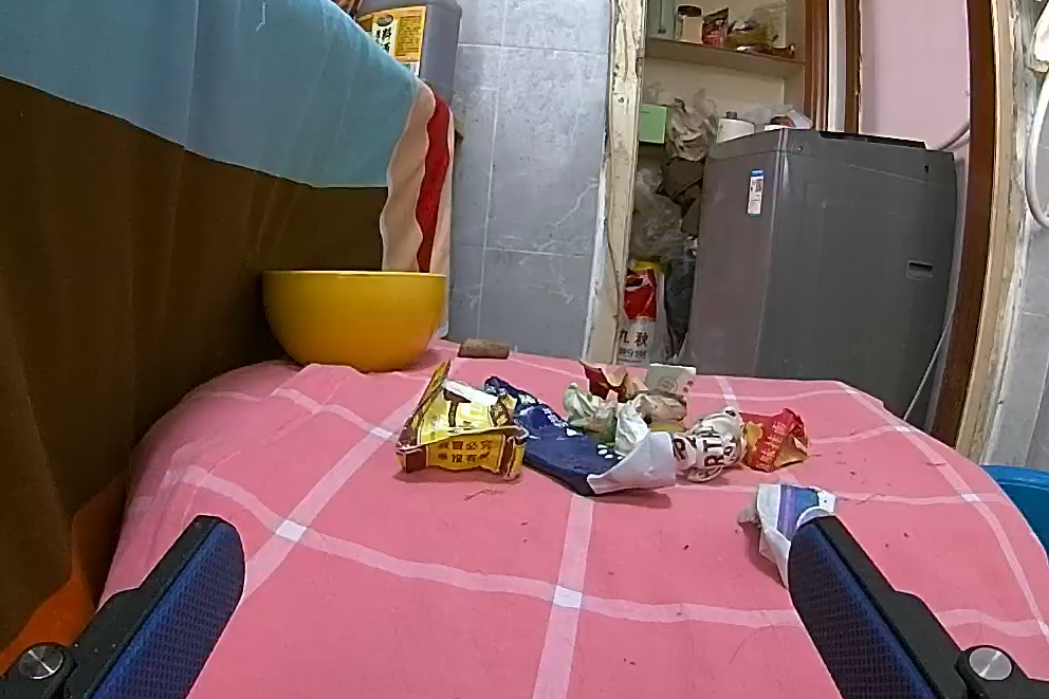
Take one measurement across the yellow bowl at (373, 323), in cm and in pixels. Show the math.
True span ≈ 11.8 cm
Edge pixels: (269, 318), (439, 323)
Span in the image = √((439 - 269)² + (323 - 318)²) = 170 px
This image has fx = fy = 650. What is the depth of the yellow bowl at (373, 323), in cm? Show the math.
Distance from the camera = focal length × true span / span in the image = 650 × 11.8 / 170 = 45.1 cm
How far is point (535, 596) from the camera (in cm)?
20.8
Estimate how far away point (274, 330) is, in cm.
42.6
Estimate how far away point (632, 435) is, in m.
0.330
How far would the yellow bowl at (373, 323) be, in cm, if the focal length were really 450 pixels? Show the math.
Distance from the camera = focal length × true span / span in the image = 450 × 11.8 / 170 = 31.2 cm
